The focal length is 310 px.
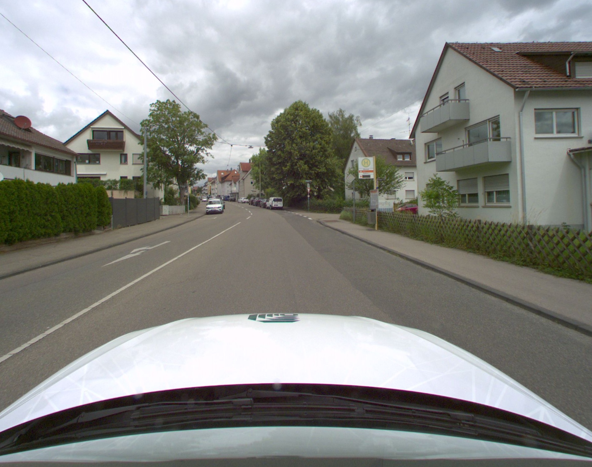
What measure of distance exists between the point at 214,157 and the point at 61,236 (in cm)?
2473

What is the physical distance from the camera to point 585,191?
14975 mm

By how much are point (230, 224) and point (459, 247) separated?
1319cm

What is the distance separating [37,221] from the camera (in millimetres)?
11157

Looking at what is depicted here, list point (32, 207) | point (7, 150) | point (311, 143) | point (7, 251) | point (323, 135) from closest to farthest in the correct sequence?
point (7, 251) < point (32, 207) < point (7, 150) < point (311, 143) < point (323, 135)

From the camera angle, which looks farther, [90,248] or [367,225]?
[367,225]

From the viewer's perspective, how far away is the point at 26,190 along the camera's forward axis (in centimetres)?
1052

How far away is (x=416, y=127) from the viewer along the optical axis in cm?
2303

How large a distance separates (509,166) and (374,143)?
37.5m

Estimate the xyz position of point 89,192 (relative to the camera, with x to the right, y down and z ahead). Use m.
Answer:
(-10.34, -1.97, 14.27)

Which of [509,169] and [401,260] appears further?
[509,169]

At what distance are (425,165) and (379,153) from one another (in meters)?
27.5

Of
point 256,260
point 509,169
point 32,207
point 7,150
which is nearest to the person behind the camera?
point 256,260

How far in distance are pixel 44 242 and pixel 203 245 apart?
710 cm

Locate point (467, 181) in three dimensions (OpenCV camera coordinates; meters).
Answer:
(9.77, -3.02, 18.34)

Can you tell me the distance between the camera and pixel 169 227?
18780 mm

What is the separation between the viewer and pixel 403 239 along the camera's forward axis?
35.5 feet

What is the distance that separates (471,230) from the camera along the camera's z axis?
897 centimetres

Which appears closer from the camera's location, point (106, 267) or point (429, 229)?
point (106, 267)

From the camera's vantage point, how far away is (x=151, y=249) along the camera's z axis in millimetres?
10289

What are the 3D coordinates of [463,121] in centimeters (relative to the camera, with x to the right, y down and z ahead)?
(959, -643, 1804)

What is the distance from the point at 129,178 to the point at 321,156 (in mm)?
25275

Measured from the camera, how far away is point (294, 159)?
41462mm
